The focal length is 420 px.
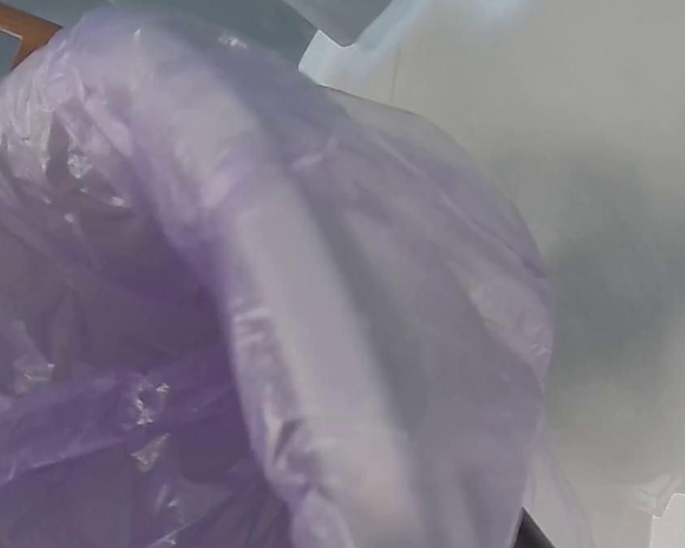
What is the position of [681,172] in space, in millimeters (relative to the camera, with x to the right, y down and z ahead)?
(248, -79, 243)

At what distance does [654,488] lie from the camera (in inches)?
8.59

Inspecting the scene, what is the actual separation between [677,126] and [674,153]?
0.024 meters

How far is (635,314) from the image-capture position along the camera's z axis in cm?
25.4

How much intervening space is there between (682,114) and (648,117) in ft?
0.094

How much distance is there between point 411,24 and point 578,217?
0.377 m

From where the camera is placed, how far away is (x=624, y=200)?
0.275 meters

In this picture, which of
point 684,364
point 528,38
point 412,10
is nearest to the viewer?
point 684,364

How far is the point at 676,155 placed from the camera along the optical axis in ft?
0.811

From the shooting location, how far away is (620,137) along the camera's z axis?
28.5 cm

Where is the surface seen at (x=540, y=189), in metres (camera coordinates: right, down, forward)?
(0.169, -0.075, 0.334)

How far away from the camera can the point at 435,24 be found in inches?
19.02

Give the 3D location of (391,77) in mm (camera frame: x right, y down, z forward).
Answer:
(55, -254, 519)

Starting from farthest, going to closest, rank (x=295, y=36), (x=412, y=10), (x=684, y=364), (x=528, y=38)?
1. (x=295, y=36)
2. (x=412, y=10)
3. (x=528, y=38)
4. (x=684, y=364)

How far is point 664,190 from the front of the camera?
0.252 m

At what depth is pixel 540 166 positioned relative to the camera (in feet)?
1.106

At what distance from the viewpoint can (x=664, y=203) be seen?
25.0 cm

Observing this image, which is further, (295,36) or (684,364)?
(295,36)

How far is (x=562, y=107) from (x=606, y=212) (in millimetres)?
115

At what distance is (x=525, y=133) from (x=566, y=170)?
6.1 cm

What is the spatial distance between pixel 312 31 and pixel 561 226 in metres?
0.517

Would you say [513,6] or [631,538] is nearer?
[631,538]

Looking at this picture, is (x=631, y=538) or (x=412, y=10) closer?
(x=631, y=538)
